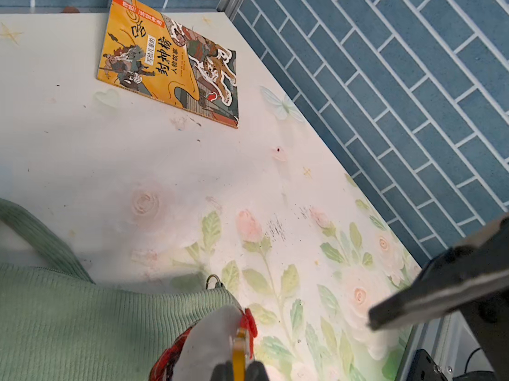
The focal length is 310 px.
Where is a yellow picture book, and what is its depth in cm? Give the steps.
Position in the image: (161, 61)
Opposite edges: (106, 34), (235, 79)
Size in the image = sqrt((235 - 106)**2 + (79 - 34)**2) = 137 px
Real size ~ 22.1 cm
Distance = focal length * real size / size in the image = 310 * 22.1 / 137 = 50.0 cm
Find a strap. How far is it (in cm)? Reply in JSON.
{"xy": [57, 253], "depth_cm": 30.5}
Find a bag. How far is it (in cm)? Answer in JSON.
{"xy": [35, 349], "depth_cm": 26.1}
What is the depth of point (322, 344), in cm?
42.0
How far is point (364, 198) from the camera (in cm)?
64.9
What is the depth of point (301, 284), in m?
0.448
